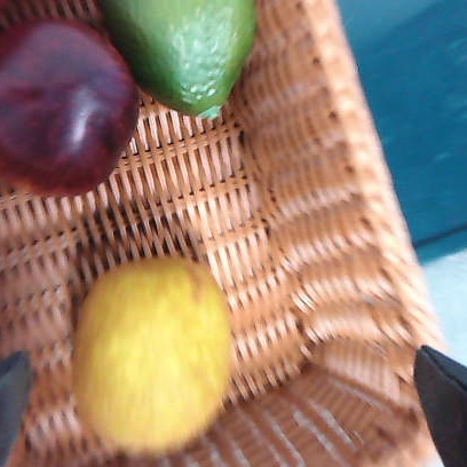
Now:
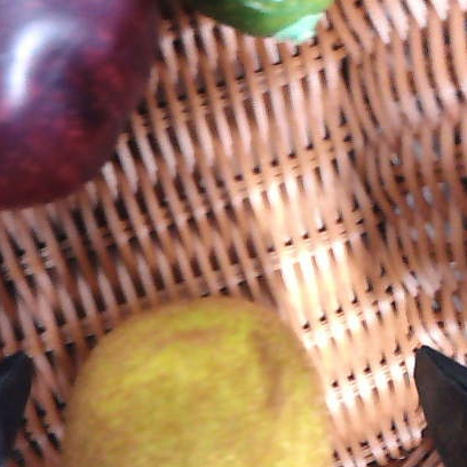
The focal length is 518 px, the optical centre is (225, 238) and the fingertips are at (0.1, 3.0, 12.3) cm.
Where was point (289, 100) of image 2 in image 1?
[209, 153]
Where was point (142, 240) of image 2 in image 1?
[122, 234]
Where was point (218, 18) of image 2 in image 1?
[168, 106]
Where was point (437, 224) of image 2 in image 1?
[296, 228]
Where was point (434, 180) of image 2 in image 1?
[291, 199]
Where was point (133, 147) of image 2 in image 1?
[118, 177]
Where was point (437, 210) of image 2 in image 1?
[295, 218]
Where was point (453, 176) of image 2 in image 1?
[299, 196]
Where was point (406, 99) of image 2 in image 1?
[272, 153]
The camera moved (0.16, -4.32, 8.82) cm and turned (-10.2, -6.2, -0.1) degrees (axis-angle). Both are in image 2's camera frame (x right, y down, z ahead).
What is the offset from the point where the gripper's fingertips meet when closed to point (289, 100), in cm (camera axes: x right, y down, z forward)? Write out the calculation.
Same point in image 1: (209, 153)
Lens distortion: small
With the camera's turn undone = (209, 153) rotated by (10.2, 6.2, 0.1) degrees = (266, 54)
Shift in y = 54 − 100 = -46 px
Pixels from centre = 54 − 238 = -184 px
Depth = (focal length × move down − pixels from centre × move ahead) ÷ shift = (518 × (-4.32) − (-184) × 8.82) ÷ (-46) = (-2237.76 − (-1622.88)) ÷ (-46) = -614.88 ÷ (-46) = 13.4 cm
Right of the camera = (x − centre x) × depth ÷ focal length = (289 − 225) × 13.4 ÷ 518 = 1.7 cm
Down from the camera = (y − centre y) × depth ÷ focal length = (100 − 238) × 13.4 ÷ 518 = -3.6 cm
Offset = (right, down, depth) − fingertips = (1.7, -3.6, 13.4) − (0.1, 3.0, 12.3) = (1.6, -6.6, 1.1) cm
Between the fingers? no
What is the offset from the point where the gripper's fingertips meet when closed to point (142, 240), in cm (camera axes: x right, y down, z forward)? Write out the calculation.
Same point in image 1: (122, 234)
Lens distortion: small
With the camera's turn undone = (122, 234) rotated by (10.2, 6.2, 0.1) degrees = (178, 141)
Shift in y = 141 − 240 = -99 px
Pixels from centre = 141 − 238 = -97 px
Depth = (focal length × move down − pixels from centre × move ahead) ÷ shift = (518 × (-4.32) − (-97) × 8.82) ÷ (-99) = (-2237.76 − (-855.54)) ÷ (-99) = -1382.22 ÷ (-99) = 14.0 cm
Right of the camera = (x − centre x) × depth ÷ focal length = (142 − 225) × 14.0 ÷ 518 = -2.2 cm
Down from the camera = (y − centre y) × depth ÷ focal length = (240 − 238) × 14.0 ÷ 518 = 0.1 cm
Offset = (right, down, depth) − fingertips = (-2.2, 0.1, 14.0) − (0.1, 3.0, 12.3) = (-2.3, -2.9, 1.7) cm
Between the fingers? no
